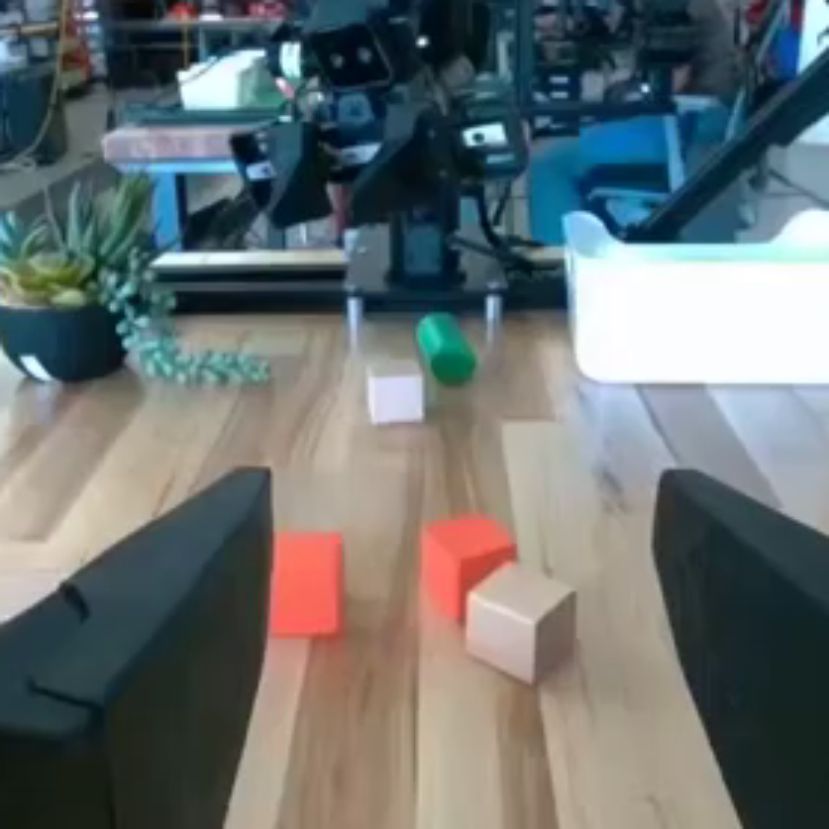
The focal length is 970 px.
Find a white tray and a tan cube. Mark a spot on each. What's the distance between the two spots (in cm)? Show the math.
White tray: pixel (696, 313), depth ≈ 59.5 cm
Tan cube: pixel (518, 598), depth ≈ 36.3 cm
Difference in the image plane ≈ 18.2 cm
Depth difference = 59.5 − 36.3 = 23.2 cm
Distance = √(difference in the image plane² + depth difference²) = √(18.2² + 23.2²) = 29.5 cm
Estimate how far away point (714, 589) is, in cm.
9.2
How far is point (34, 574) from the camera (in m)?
0.42
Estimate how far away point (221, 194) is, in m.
2.31
